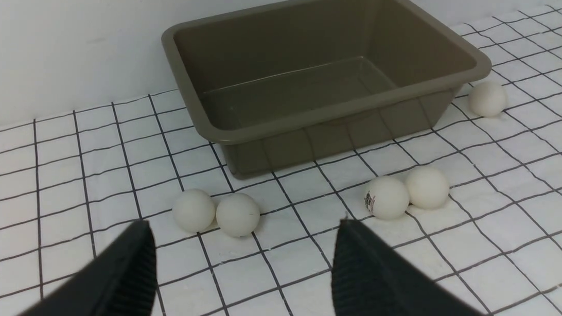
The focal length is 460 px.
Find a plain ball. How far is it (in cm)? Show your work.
Location: (238, 209)
Edge pixels: (222, 230), (253, 199)
Size in the image = √((253 - 222)² + (230 - 199)²) = 44 px
Physical size ≈ 4.0 cm
Distance = focal length × physical size / size in the image = 460 × 4.0 / 44 = 41.8 cm
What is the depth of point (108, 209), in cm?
47.2
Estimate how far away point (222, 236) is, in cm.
44.1
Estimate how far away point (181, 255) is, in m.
0.43
